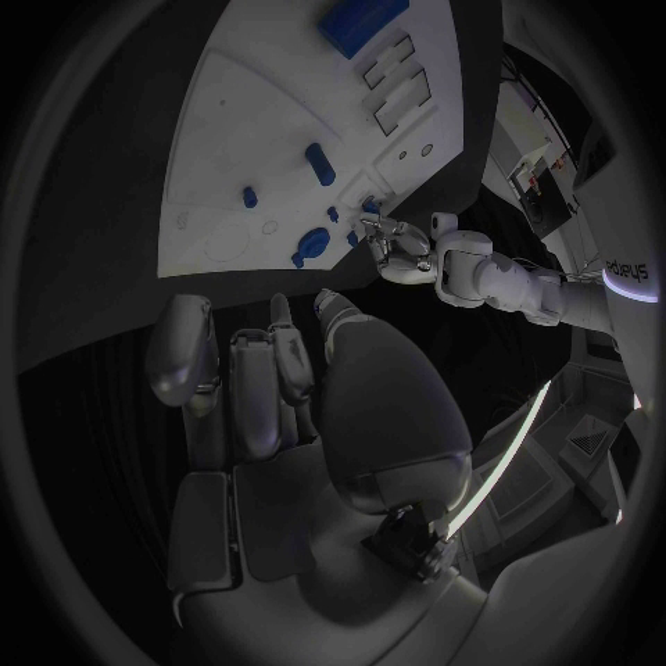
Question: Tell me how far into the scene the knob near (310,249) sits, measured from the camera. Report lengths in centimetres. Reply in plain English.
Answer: From the lens, the knob near (310,249) is about 31.6 cm away.

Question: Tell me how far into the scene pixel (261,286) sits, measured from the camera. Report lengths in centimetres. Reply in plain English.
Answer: From the lens, pixel (261,286) is about 37.8 cm away.

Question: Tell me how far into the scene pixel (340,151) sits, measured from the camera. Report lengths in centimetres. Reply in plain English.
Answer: From the lens, pixel (340,151) is about 16.7 cm away.

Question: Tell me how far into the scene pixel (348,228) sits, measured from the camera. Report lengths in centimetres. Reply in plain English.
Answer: From the lens, pixel (348,228) is about 34.6 cm away.

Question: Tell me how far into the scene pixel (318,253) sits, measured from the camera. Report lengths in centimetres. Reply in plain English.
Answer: From the lens, pixel (318,253) is about 33.7 cm away.

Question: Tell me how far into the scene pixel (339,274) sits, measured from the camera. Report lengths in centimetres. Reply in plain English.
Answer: From the lens, pixel (339,274) is about 55.1 cm away.

